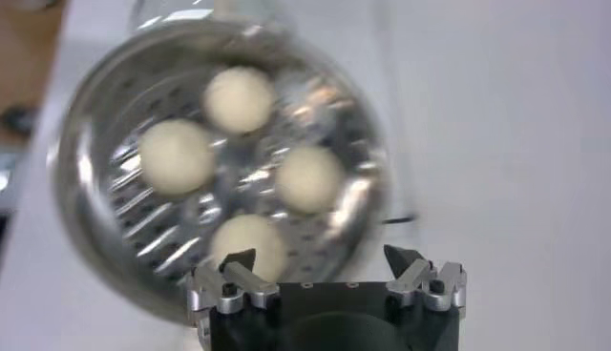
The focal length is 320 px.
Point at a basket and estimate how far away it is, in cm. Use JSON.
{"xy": [84, 196], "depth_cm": 27.4}
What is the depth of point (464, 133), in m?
0.649
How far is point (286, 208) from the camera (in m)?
0.354
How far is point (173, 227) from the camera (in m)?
0.316
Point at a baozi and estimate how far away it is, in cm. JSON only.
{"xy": [177, 155], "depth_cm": 29.4}
